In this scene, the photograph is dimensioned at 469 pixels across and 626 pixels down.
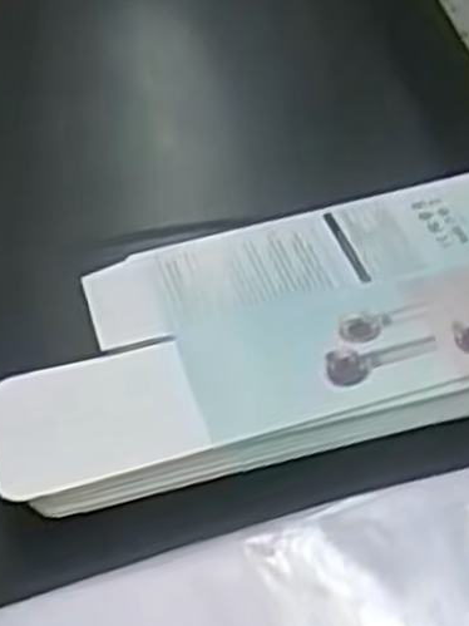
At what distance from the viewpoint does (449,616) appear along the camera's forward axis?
0.919 ft

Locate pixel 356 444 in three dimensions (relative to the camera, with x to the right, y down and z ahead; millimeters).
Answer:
(44, 47, 349)

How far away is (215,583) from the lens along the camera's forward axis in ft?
0.962

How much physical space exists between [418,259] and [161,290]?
0.106 metres

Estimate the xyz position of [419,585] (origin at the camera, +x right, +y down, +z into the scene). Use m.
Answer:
(0.055, 0.081, 0.288)

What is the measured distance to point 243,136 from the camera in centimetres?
72.5

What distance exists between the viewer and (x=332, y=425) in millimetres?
344

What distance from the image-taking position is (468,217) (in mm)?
412

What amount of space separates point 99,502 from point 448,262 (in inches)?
6.57

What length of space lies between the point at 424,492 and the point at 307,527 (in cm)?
4.2

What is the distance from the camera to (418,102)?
28.67 inches

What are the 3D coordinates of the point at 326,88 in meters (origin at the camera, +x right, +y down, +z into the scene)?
(0.066, -0.160, 0.704)

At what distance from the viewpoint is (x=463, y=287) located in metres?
0.379

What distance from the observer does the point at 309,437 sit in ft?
1.130

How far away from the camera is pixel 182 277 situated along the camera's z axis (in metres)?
0.417
